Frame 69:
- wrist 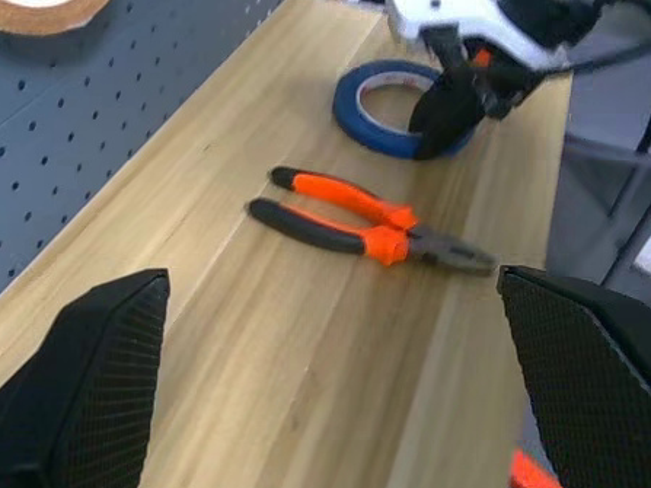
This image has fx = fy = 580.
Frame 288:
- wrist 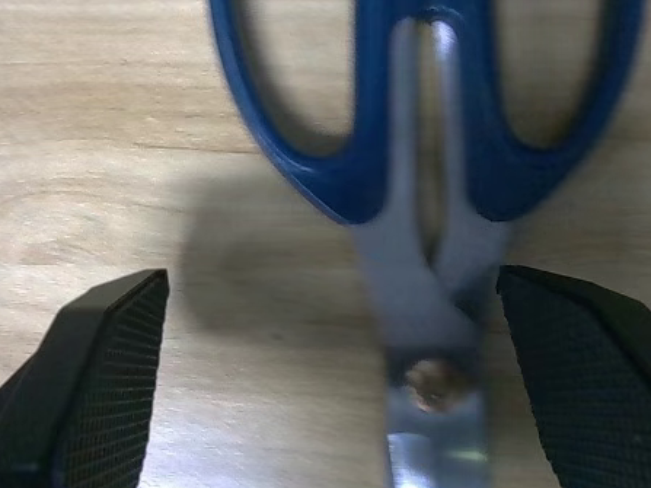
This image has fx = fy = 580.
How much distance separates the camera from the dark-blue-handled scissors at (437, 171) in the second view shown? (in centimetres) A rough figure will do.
10 centimetres.
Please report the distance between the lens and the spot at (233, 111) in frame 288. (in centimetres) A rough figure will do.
11 centimetres.
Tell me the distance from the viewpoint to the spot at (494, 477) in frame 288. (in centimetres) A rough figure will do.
10 centimetres.
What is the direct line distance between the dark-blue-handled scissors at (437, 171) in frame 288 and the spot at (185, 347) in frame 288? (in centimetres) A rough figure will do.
6 centimetres.
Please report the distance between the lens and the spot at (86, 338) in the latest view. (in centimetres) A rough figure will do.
7 centimetres.
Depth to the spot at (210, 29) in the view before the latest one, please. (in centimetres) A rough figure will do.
44 centimetres.
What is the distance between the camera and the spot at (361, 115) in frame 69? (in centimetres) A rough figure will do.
44 centimetres.
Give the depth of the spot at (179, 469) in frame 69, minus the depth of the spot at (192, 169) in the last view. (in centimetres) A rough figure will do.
14 centimetres.
